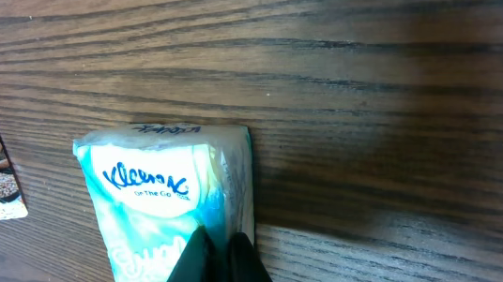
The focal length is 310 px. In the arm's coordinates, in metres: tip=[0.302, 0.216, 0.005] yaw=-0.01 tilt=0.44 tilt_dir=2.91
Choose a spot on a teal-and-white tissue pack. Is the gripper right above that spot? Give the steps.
Teal-and-white tissue pack: at (168, 171)
Where the gripper would land: (228, 247)
Offset right in the image: about -0.016 m
Offset up in the image: about 0.026 m
Image right, in the arm's axes = (cos(yaw), sin(yaw)) = (cos(-0.01), sin(-0.01)) = (1.000, -0.010)
Image up, in the arm's axes = (-sin(yaw), cos(yaw)) = (0.010, 1.000)
Move = offset right * image right + offset up * image up = -0.016 * (1.000, -0.010) + 0.026 * (0.010, 1.000) = (-0.016, 0.026) m
Goal = tip + move = (0.302, 0.216) + (-0.016, 0.026) = (0.286, 0.242) m
Distance to move = sqrt((-0.016)^2 + 0.026^2) = 0.031 m
Lined up (within 0.02 m)? 0.031 >= 0.02, so no
